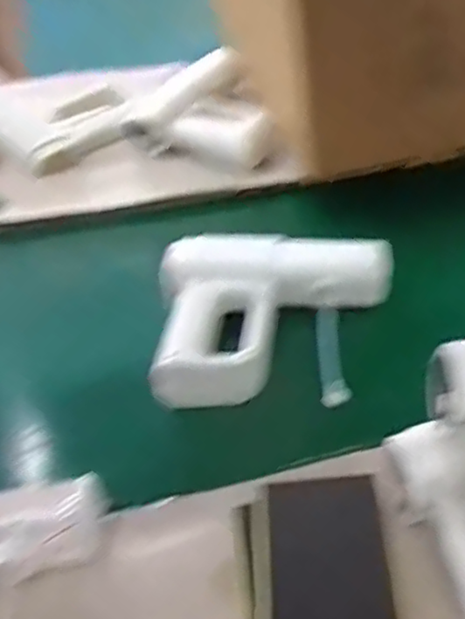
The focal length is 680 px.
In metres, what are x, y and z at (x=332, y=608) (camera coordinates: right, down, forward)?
(0.097, 0.291, 0.637)

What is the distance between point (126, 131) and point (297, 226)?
268 mm

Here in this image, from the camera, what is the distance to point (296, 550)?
24.69 inches

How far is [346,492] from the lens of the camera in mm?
630

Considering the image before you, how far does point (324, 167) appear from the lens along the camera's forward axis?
80.3 cm

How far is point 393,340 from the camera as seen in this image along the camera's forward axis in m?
0.99

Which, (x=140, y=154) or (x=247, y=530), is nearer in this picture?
(x=247, y=530)

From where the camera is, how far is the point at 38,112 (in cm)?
96.3

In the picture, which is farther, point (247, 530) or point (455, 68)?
point (455, 68)

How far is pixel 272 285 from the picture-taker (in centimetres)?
65.7

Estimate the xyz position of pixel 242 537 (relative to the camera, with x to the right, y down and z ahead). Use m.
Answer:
(0.008, 0.172, 0.505)

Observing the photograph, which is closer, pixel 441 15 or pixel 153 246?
pixel 441 15

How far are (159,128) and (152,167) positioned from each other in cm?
4.9

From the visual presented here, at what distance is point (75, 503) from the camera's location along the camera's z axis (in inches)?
19.93

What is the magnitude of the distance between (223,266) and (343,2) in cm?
28.9

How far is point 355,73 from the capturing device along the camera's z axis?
0.74m

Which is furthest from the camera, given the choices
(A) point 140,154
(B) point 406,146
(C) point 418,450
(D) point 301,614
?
(A) point 140,154

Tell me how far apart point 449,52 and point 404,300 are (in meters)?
0.35

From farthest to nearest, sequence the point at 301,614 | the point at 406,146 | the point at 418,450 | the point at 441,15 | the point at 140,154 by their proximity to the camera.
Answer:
the point at 140,154
the point at 406,146
the point at 441,15
the point at 301,614
the point at 418,450

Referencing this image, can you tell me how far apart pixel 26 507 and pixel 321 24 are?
1.713 ft

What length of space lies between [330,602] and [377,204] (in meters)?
0.49

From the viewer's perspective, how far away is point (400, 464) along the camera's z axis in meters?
0.48

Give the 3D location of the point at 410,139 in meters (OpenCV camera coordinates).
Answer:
(0.214, -0.202, 0.804)
